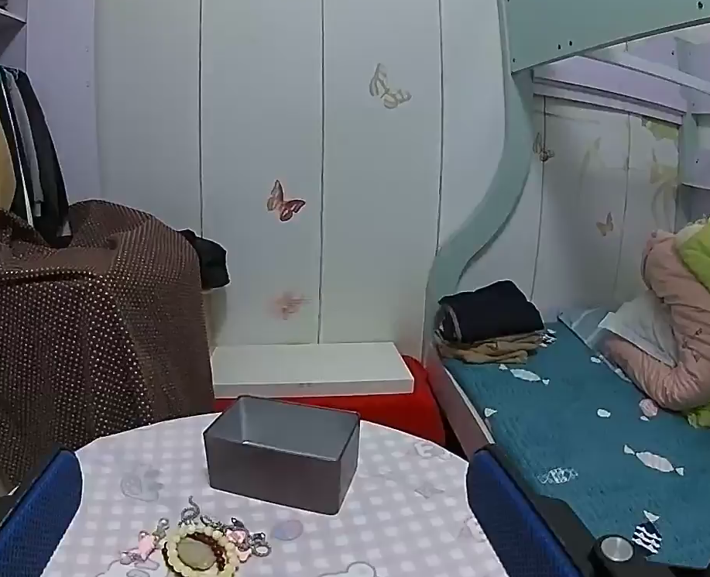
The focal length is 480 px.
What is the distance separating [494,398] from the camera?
122.7 centimetres

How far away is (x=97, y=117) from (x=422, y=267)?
121.4cm

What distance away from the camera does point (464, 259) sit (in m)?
1.63

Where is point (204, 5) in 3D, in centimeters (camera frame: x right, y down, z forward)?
(-45.1, -93.9, 131.1)

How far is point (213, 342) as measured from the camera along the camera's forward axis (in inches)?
63.13

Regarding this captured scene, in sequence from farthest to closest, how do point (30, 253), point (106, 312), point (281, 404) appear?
1. point (30, 253)
2. point (106, 312)
3. point (281, 404)

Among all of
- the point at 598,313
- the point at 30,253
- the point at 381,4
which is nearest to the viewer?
the point at 30,253

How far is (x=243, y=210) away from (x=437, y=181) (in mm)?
650

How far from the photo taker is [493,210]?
1595 millimetres

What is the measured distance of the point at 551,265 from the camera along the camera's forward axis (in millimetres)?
1686

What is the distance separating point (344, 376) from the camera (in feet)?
4.66

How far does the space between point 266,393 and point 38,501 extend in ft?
4.33

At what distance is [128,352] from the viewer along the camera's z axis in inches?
31.64

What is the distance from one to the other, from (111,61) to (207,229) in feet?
2.21

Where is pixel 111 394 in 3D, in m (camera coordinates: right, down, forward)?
(-0.452, 0.199, 0.798)

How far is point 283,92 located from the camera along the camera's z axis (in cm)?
143.4

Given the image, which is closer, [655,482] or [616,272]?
[655,482]

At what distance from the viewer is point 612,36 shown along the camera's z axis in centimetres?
88.3

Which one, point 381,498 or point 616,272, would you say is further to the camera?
point 616,272

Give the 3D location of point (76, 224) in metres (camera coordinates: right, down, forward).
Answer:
(-0.860, -0.214, 1.303)

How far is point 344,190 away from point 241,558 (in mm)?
1307

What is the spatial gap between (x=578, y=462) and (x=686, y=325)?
544mm

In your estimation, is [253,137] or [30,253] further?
[253,137]
